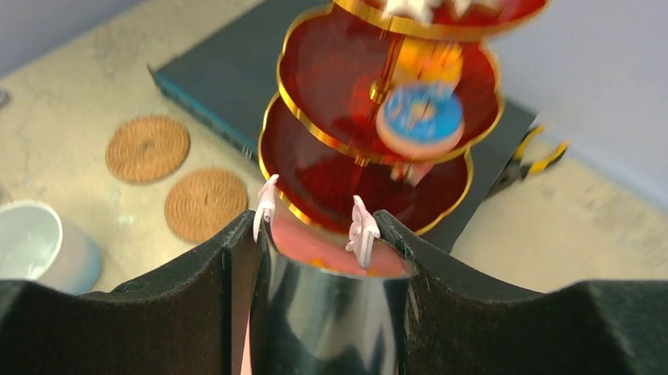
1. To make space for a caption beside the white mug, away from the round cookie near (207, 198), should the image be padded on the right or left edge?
left
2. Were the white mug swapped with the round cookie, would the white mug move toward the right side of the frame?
yes
